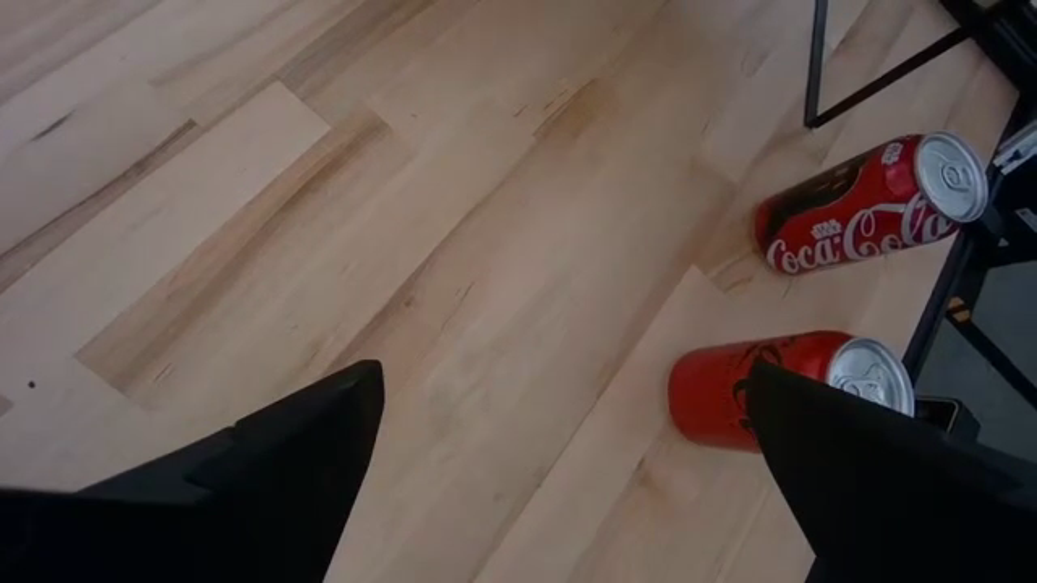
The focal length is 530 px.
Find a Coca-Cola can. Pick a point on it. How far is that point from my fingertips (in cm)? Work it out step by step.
Where the fingertips would meet: at (570, 388), depth ~ 11.0 cm
Coca-Cola can: at (891, 201), depth ~ 29.3 cm
Forward = object depth - fingertip depth = 29.3 - 11.0 = 18.3 cm
Right of the fingertips ~ 19.9 cm
Down from the fingertips ~ -7.3 cm
Total distance = sqrt(forward**2 + right**2 + down**2) = sqrt(18.3**2 + 19.9**2 + (-7.3)**2) = 28.0 cm
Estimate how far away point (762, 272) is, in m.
0.393
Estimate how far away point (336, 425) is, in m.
0.085
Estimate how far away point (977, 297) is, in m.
1.781
